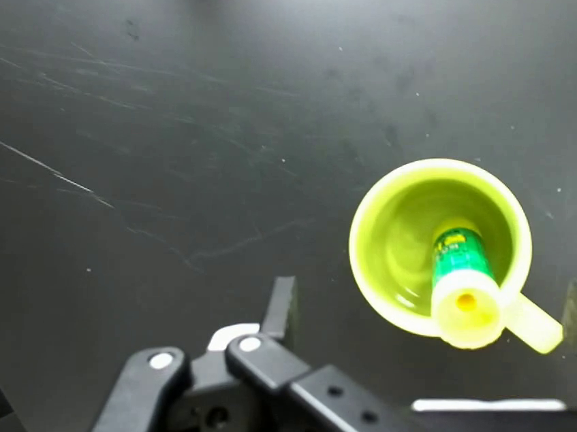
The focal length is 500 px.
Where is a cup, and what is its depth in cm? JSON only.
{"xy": [439, 190], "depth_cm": 28.7}
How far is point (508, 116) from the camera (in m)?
0.325
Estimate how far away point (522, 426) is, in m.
0.091
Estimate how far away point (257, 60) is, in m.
0.368
